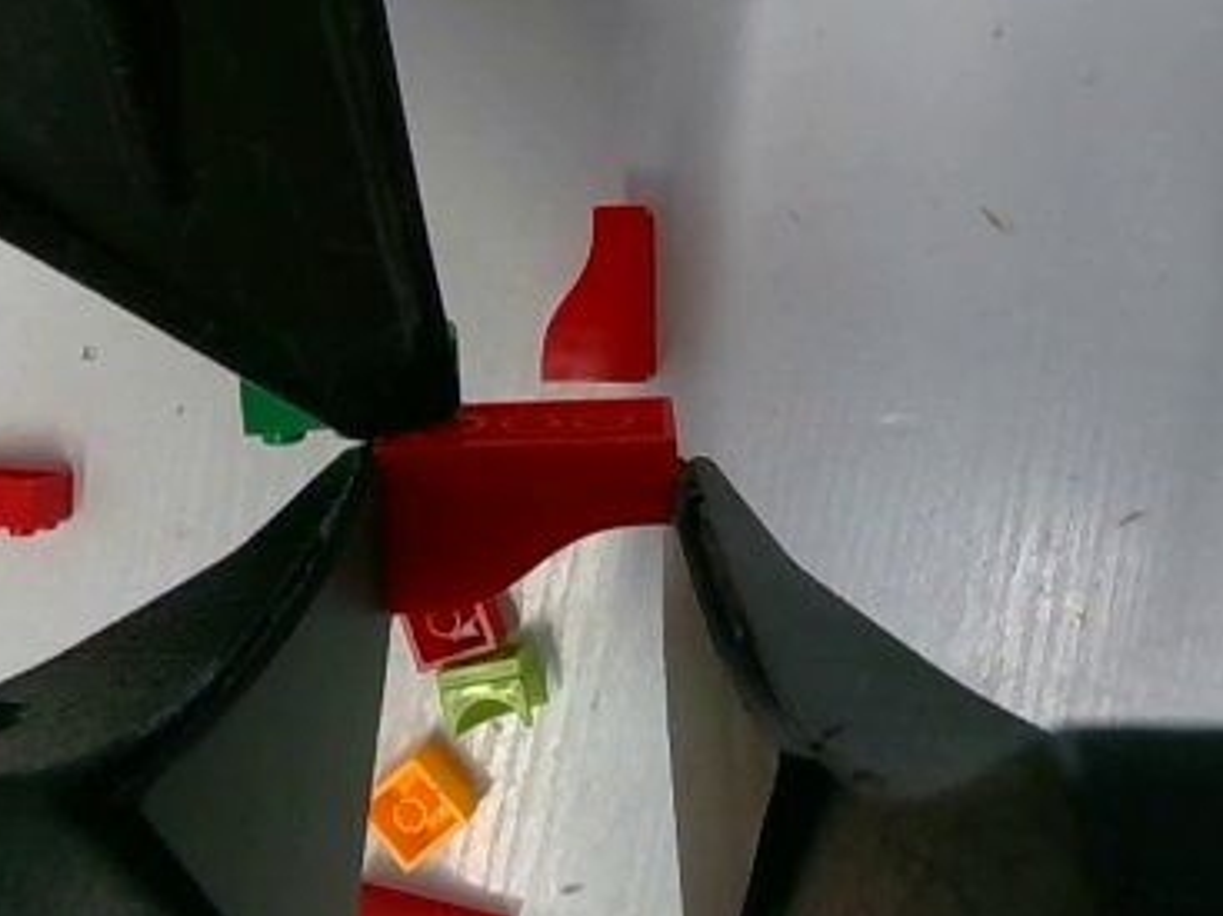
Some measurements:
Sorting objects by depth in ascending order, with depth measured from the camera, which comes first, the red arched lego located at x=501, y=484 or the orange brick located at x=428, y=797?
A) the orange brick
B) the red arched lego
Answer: B
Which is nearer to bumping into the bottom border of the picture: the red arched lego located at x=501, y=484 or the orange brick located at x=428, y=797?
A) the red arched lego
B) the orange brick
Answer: B
